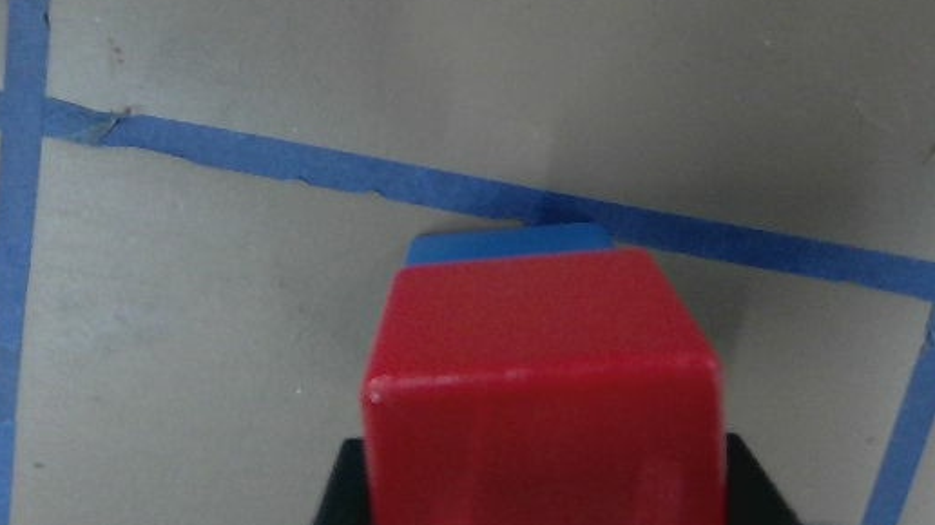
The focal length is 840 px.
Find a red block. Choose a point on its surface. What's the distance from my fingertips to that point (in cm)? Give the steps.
Where the fingertips would meet: pixel (540, 484), depth ≈ 16.0 cm
Red block: pixel (542, 411), depth ≈ 12.4 cm
Forward = object depth − fingertip depth = 12.4 − 16.0 = -3.6 cm
Right of the fingertips ≈ -0.2 cm
Down from the fingertips ≈ -2.4 cm
Distance = √(forward² + right² + down²) = √((-3.6)² + (-0.2)² + (-2.4)²) = 4.3 cm
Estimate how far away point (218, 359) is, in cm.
21.9
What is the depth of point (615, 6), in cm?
20.0
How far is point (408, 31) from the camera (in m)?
0.201
